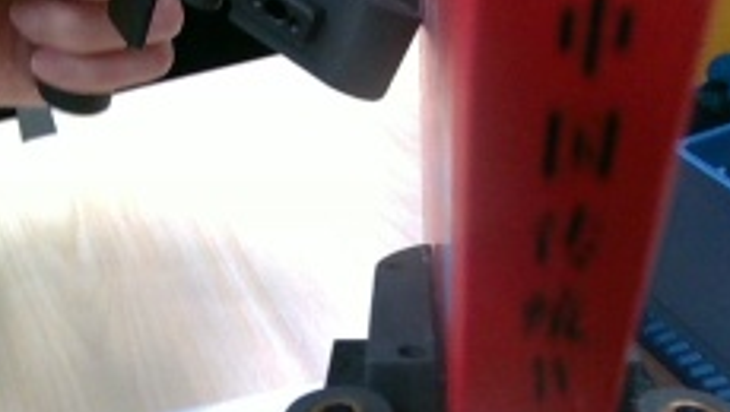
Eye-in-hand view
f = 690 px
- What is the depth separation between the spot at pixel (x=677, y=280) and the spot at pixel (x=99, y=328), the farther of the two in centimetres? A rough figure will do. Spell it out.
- Six centimetres.
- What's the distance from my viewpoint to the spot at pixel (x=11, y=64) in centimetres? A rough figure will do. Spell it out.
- Twenty-five centimetres.
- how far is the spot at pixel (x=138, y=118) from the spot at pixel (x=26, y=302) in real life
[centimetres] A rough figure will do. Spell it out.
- Seventeen centimetres.
